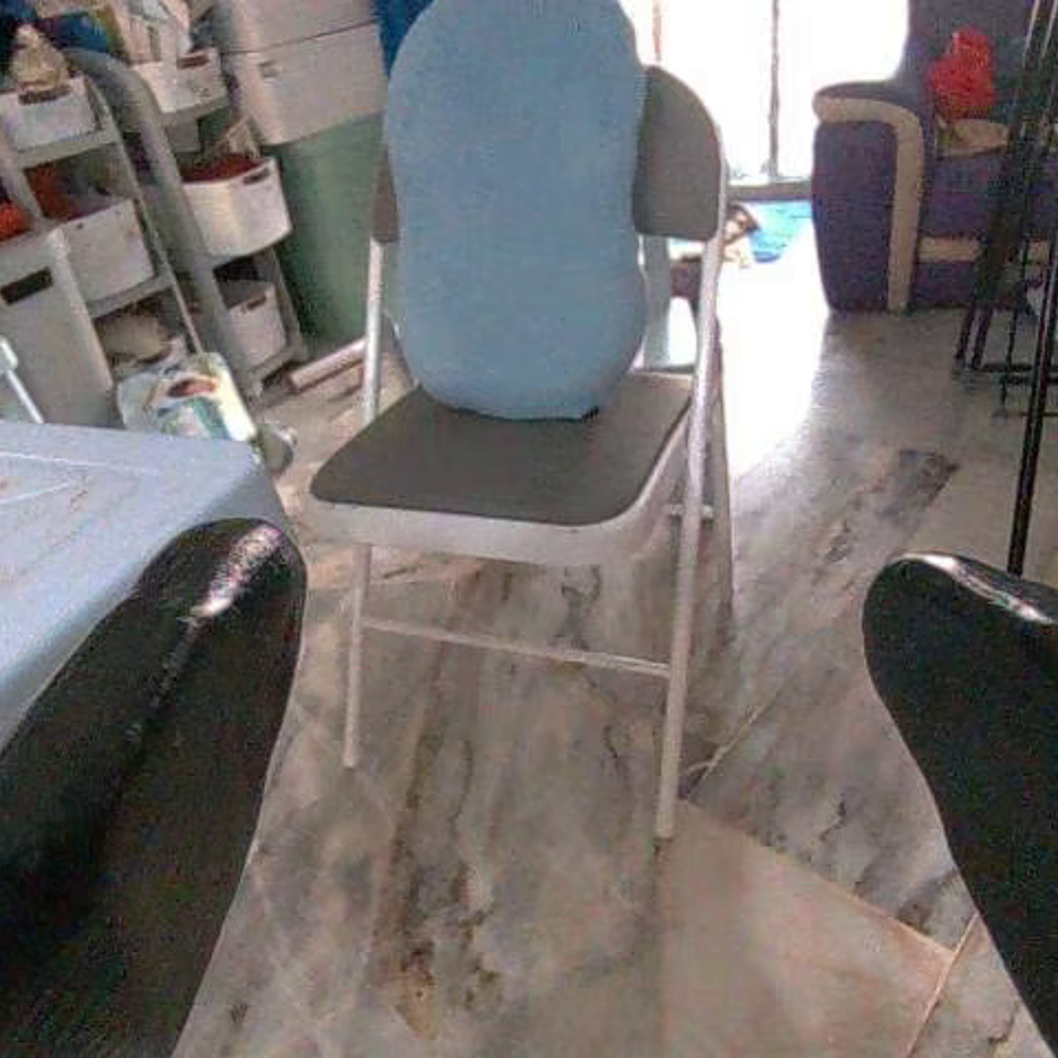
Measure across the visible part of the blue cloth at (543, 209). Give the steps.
Actual size ≈ 24.9 cm
Endpoints: (402, 209), (631, 209)
Apparent size = 631 − 402 = 229 px
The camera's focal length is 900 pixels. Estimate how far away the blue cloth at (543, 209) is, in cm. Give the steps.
Distance = focal length × actual size ÷ apparent size = 900 × 24.9 ÷ 229 = 97.9 cm
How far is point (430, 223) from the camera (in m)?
0.97
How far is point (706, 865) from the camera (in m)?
0.97
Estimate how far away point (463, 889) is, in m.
0.98
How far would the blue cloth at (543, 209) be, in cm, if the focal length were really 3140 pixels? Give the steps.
Distance = focal length × actual size ÷ apparent size = 3140 × 24.9 ÷ 229 = 341.4 cm
